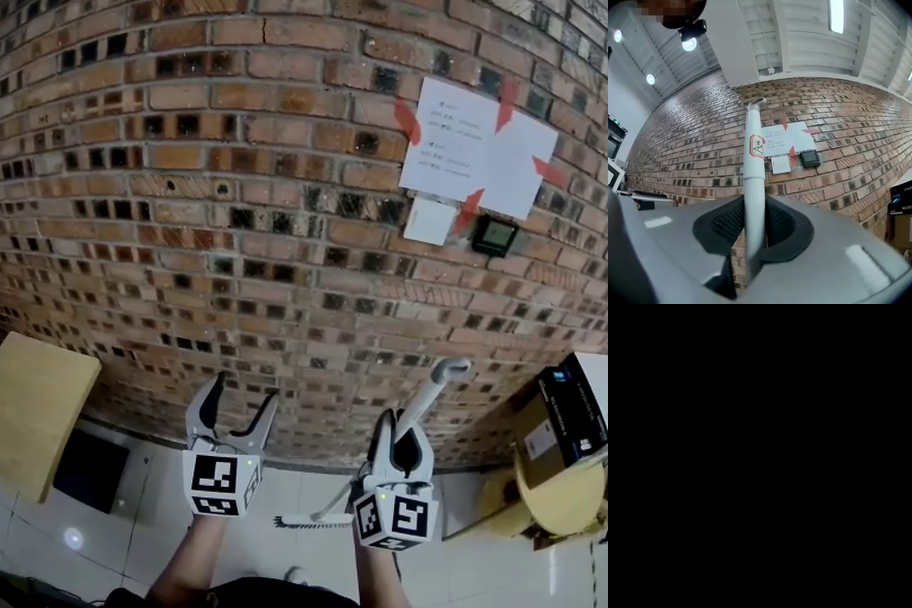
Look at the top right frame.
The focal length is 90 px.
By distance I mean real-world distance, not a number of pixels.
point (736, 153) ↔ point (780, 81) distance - 38.8 in
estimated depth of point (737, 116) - 27.1 in
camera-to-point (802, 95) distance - 27.2 in
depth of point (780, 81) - 34.6 in
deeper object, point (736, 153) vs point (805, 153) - point (736, 153)
